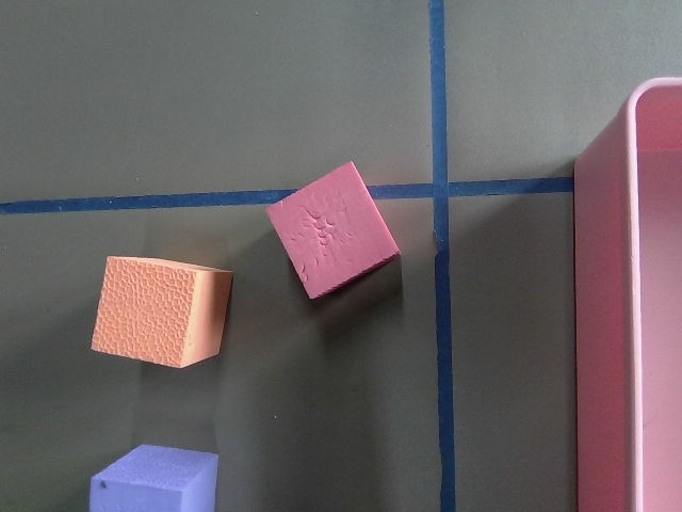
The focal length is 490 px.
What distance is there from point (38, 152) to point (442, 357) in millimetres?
344

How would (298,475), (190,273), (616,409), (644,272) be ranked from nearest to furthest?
(616,409), (190,273), (644,272), (298,475)

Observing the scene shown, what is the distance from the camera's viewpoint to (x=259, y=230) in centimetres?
35.8

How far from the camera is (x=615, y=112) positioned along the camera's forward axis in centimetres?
32.9

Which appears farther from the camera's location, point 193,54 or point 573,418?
point 193,54

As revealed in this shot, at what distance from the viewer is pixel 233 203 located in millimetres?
361

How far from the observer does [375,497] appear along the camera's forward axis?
0.341 metres

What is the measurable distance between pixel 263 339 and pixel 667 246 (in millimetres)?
279

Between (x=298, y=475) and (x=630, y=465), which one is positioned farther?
(x=298, y=475)

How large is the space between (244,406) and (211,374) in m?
0.033

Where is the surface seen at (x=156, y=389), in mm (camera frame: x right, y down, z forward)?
(-138, 100, 365)

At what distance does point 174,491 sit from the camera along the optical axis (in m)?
0.300

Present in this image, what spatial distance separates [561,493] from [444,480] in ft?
0.248

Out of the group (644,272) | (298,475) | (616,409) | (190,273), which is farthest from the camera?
(298,475)

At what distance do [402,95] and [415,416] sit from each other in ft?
0.735

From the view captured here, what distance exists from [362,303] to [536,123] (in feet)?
0.562

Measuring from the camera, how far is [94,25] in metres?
0.381

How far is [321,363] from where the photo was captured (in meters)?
0.349

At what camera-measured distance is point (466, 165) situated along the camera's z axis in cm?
34.0

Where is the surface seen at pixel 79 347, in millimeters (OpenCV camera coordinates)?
(-200, 70, 374)

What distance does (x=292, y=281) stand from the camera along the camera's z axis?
354mm

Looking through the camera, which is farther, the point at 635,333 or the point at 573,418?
the point at 573,418

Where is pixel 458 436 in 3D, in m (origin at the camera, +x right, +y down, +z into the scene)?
(0.079, 0.124, 0.335)
